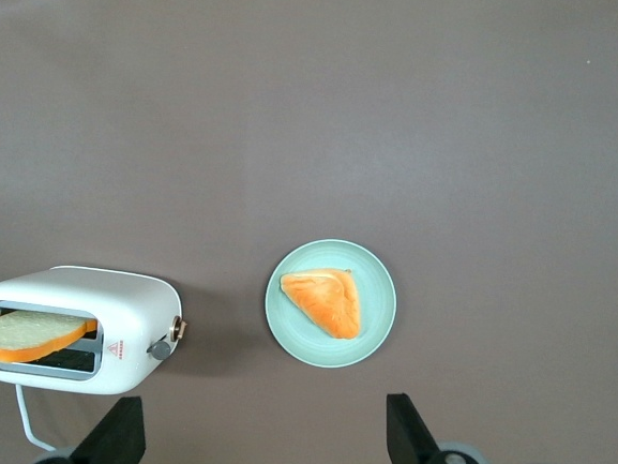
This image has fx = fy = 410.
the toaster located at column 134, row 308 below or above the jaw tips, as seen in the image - Above
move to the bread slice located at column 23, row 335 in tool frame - Left 30 cm, then down 8 cm, then forward 30 cm
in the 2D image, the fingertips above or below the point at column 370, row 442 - Above
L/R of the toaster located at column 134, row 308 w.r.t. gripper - Left
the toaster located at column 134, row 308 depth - 52 cm
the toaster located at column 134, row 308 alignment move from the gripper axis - Left 19 cm, then down 6 cm
